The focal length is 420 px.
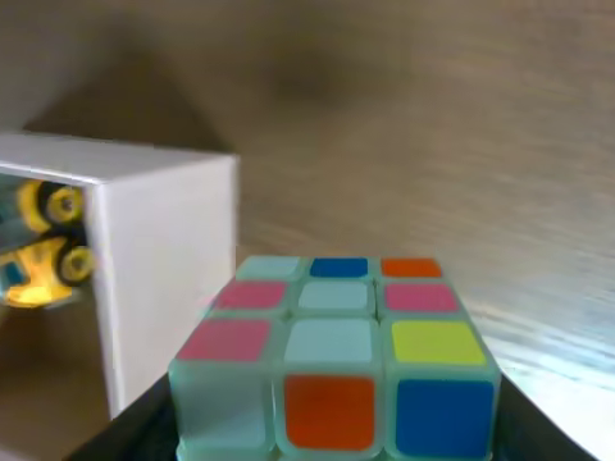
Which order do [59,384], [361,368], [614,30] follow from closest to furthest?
[361,368]
[614,30]
[59,384]

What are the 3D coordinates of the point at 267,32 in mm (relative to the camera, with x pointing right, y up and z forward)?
(-22, 108, 226)

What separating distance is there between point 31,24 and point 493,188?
313mm

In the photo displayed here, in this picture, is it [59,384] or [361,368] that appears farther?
[59,384]

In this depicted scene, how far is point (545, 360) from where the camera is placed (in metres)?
0.22

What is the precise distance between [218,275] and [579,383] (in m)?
0.21

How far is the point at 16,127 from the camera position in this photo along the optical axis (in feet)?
1.01

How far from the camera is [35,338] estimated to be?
1.115 ft

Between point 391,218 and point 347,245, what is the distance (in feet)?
0.10

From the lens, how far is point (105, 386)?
33.2cm

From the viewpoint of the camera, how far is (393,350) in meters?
0.07

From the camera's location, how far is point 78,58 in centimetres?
27.4

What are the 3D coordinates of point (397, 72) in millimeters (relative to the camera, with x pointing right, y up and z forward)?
(46, 80, 208)

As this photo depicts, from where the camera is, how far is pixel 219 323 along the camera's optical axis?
0.279 feet

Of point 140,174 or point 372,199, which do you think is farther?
point 372,199

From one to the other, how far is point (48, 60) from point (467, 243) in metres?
0.30

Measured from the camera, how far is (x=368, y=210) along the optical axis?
0.757 ft
